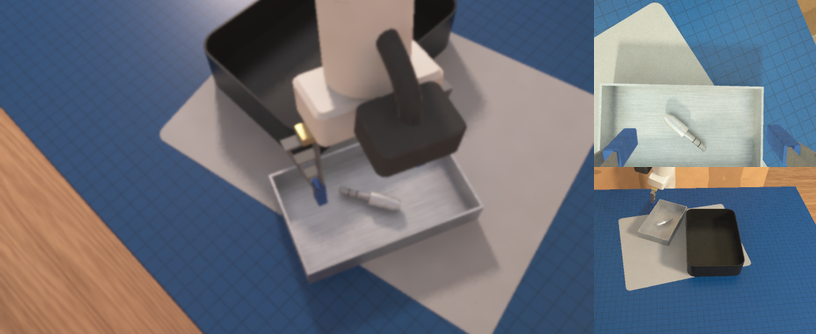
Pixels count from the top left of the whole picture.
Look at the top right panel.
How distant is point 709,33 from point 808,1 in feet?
1.840

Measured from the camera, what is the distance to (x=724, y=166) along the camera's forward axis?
0.192m

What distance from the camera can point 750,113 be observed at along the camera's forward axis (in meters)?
0.195

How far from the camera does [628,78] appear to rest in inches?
7.47

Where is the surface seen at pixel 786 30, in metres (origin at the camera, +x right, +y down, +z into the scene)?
(0.101, -0.065, 0.203)

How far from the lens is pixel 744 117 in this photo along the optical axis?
19.4 cm

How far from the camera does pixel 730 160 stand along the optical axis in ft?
0.631

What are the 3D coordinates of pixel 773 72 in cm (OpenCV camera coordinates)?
(8.4, -1.4, 20.1)

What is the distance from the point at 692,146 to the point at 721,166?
42mm

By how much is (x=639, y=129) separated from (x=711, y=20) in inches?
6.03

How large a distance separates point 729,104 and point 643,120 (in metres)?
0.101

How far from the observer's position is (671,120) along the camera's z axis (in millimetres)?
176

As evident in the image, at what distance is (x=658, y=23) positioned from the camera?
193 millimetres

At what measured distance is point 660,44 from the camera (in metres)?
0.193

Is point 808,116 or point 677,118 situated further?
point 808,116
